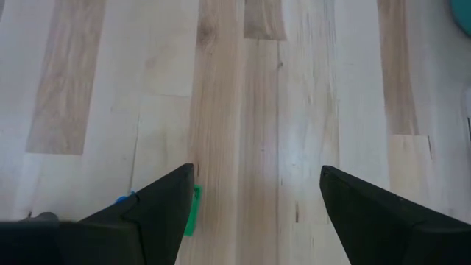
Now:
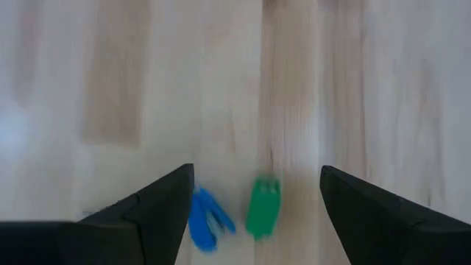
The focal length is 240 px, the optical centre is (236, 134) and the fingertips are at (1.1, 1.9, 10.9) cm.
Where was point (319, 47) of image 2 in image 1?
[242, 75]
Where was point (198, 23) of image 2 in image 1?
[139, 55]
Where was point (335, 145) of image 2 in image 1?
[252, 159]
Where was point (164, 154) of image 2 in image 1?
[105, 167]
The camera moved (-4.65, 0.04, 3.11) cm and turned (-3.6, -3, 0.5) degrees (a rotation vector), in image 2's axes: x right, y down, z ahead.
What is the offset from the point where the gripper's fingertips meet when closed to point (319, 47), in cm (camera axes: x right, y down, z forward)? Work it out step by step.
In image 1: (242, 75)
Lens distortion: small
Without the rotation = (242, 75) rotated by (3.6, 3, -0.5) degrees = (254, 58)
Disparity in x = 254 - 319 = -65 px
Pixels from centre = 254 - 236 = 18 px
Depth = (focal length × move right - pixels from centre × move ahead) / disparity = (240 × (-4.65) - 18 × 3.11) / (-65) = (-1116 - 55.98) / (-65) = -1171.98 / (-65) = 18.0 cm
Right of the camera = (x - centre x) × depth / focal length = (319 - 236) × 18.0 / 240 = 6.2 cm
Down from the camera = (y - centre y) × depth / focal length = (47 - 134) × 18.0 / 240 = -6.5 cm
Offset = (right, down, depth) - fingertips = (6.2, -6.5, 18.0) - (1.1, 1.9, 10.9) = (5.1, -8.4, 7.1) cm
Would closing now pinch that exact spot? no
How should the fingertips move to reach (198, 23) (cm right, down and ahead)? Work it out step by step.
In image 1: (139, 55)
Lens distortion: small
Without the rotation = (139, 55) rotated by (3.6, 3, -0.5) degrees = (151, 40)
Disparity in x = 151 - 198 = -47 px
Pixels from centre = 151 - 236 = -85 px
Depth = (focal length × move right - pixels from centre × move ahead) / disparity = (240 × (-4.65) - (-85) × 3.11) / (-47) = (-1116 - (-264.35)) / (-47) = -851.65 / (-47) = 18.1 cm
Right of the camera = (x - centre x) × depth / focal length = (198 - 236) × 18.1 / 240 = -2.9 cm
Down from the camera = (y - centre y) × depth / focal length = (23 - 134) × 18.1 / 240 = -8.4 cm
Offset = (right, down, depth) - fingertips = (-2.9, -8.4, 18.1) - (1.1, 1.9, 10.9) = (-4.0, -10.3, 7.2) cm
Would closing now pinch that exact spot? no
